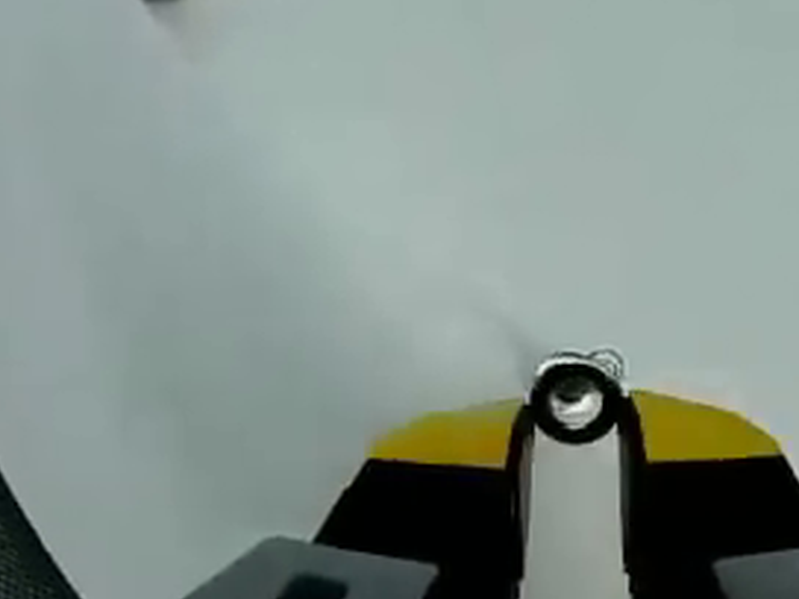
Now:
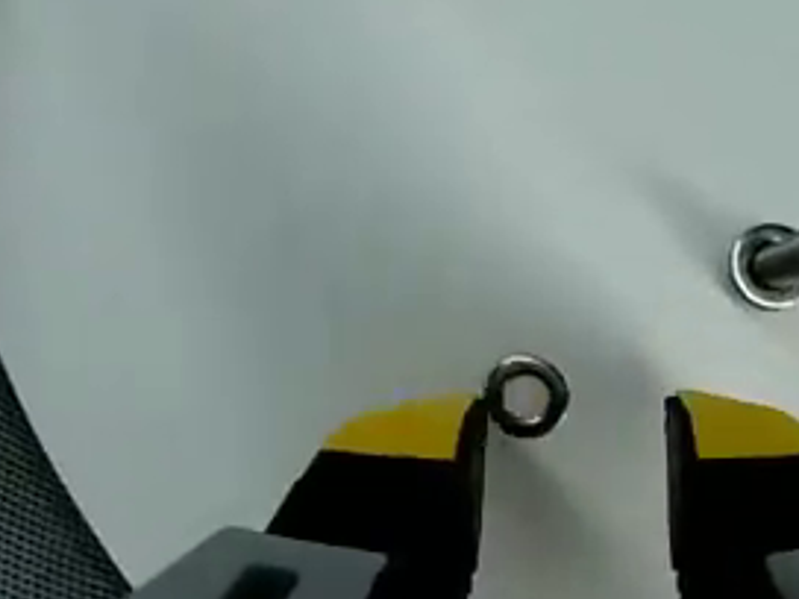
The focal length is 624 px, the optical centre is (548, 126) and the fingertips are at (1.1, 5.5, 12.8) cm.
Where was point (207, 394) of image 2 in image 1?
[167, 465]
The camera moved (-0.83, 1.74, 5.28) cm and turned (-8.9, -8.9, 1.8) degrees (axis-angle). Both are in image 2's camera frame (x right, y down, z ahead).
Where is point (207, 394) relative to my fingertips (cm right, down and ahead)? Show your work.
Same point in image 1: (167, 465)
Lens distortion: too large to triangulate
Depth by eye ≈ 13.5 cm
Right of the camera ≈ -9.0 cm
Down from the camera ≈ 7.1 cm
Offset = (right, down, depth) - fingertips = (-9.0, 7.1, 13.5) - (1.1, 5.5, 12.8) = (-10.1, 1.6, 0.7) cm
Would closing now pinch that exact spot? no
